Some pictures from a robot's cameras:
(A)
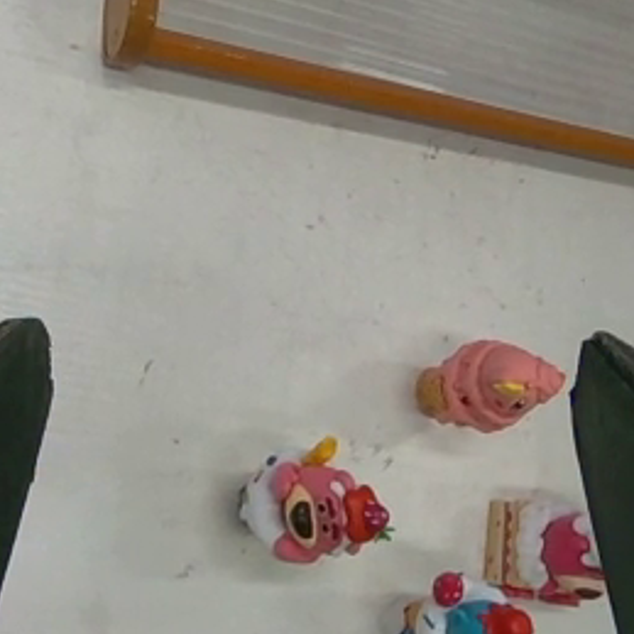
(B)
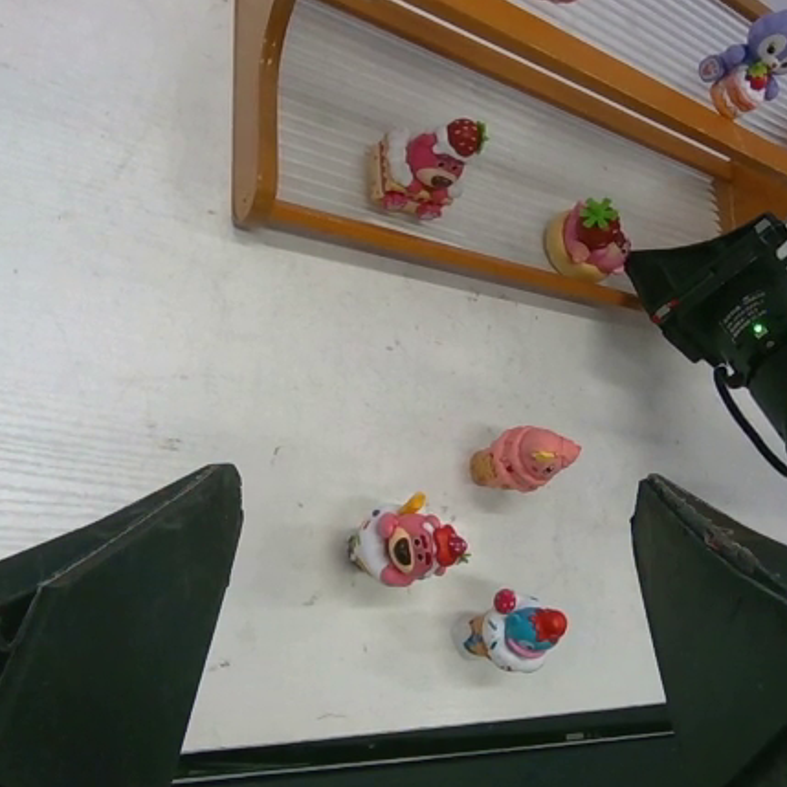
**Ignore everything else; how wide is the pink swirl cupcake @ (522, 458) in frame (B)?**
0.037 meters.

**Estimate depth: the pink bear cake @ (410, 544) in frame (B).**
0.332 meters.

